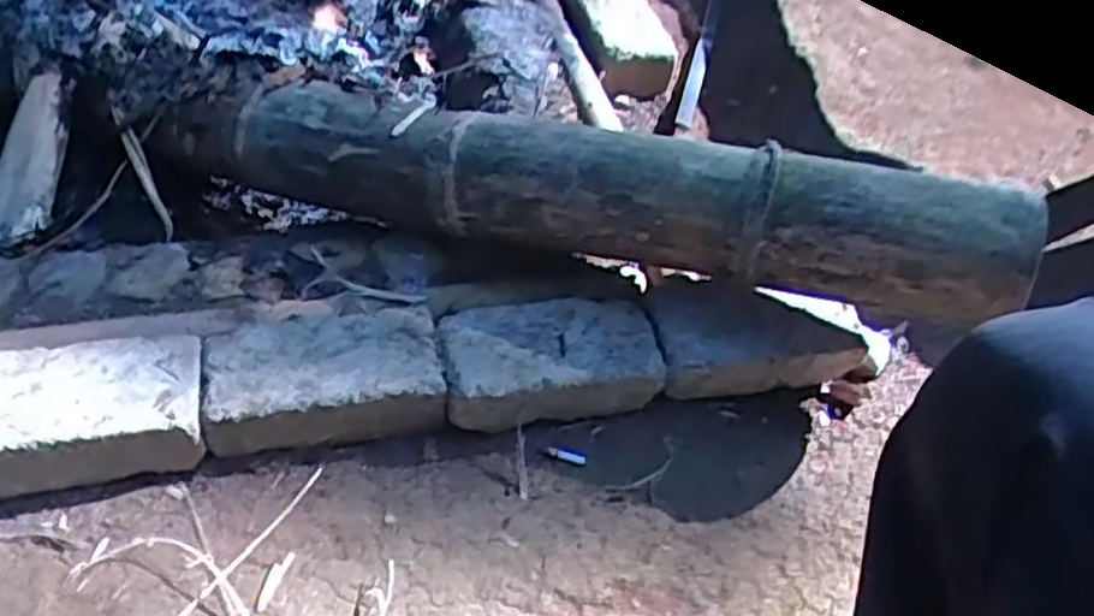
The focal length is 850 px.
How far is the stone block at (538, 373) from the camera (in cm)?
83.6
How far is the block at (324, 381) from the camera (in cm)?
80.5
